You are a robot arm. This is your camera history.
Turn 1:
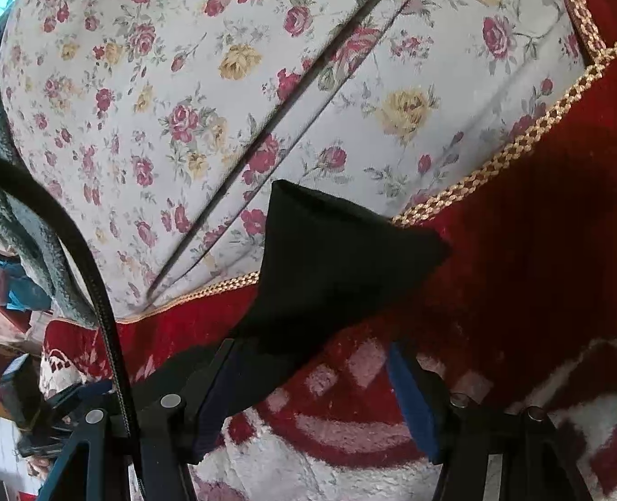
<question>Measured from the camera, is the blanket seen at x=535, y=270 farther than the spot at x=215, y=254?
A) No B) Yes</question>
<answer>A</answer>
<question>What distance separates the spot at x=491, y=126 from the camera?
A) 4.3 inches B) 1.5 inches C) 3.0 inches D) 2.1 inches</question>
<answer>A</answer>
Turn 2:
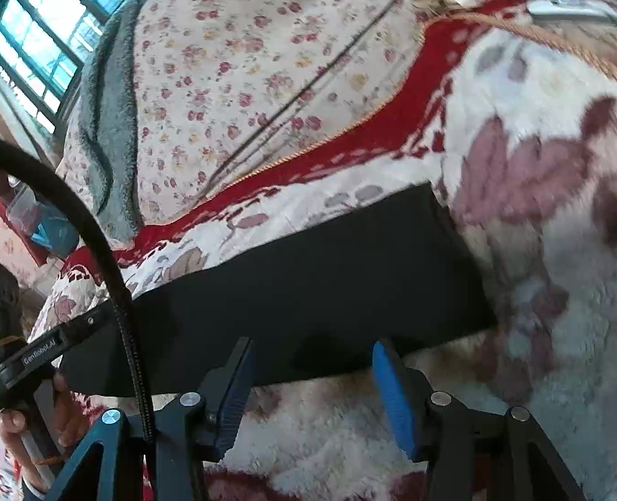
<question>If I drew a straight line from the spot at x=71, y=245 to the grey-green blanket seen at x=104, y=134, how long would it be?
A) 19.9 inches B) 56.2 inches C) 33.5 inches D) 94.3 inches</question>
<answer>C</answer>
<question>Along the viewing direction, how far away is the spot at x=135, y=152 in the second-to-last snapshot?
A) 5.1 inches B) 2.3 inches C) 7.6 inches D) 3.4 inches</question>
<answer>C</answer>
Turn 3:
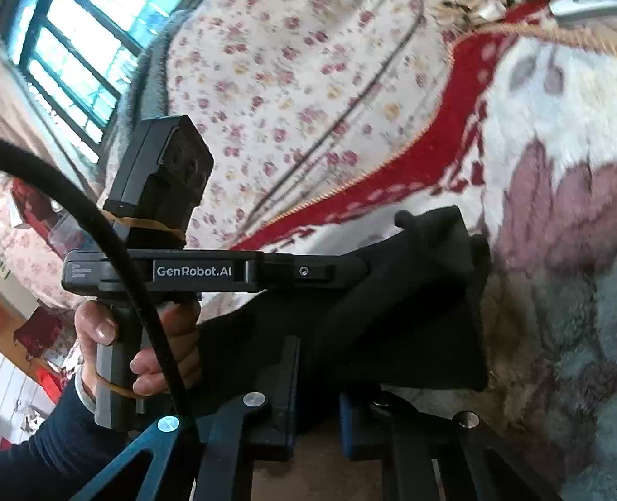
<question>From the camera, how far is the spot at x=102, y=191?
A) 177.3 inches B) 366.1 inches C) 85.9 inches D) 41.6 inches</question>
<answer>D</answer>
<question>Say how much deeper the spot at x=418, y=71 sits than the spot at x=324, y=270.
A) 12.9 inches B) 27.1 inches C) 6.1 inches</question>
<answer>C</answer>
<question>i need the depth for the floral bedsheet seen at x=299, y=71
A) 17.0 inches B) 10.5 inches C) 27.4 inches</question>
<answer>A</answer>
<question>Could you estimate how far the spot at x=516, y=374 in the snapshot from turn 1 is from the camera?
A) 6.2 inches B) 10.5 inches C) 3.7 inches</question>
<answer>C</answer>
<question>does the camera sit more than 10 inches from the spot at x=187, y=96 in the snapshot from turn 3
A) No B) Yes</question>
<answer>B</answer>
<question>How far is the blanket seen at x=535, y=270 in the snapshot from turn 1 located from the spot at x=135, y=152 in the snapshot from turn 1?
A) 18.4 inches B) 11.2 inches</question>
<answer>B</answer>
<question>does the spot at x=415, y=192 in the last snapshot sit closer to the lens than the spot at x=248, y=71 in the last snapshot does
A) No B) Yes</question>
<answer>B</answer>
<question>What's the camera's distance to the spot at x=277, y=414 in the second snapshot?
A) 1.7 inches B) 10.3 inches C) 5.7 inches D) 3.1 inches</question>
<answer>C</answer>
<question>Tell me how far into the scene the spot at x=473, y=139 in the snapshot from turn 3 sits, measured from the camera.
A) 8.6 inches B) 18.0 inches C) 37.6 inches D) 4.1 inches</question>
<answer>A</answer>
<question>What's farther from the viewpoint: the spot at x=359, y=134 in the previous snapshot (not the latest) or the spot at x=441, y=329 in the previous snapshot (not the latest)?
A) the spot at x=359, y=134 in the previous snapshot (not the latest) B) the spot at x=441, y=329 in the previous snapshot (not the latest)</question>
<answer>A</answer>
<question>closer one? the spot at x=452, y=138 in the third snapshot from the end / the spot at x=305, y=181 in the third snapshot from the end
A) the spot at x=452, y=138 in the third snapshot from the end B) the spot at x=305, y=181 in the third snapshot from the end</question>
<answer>A</answer>
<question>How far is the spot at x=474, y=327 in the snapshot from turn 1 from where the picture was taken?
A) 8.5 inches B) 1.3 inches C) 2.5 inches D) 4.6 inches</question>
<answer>D</answer>
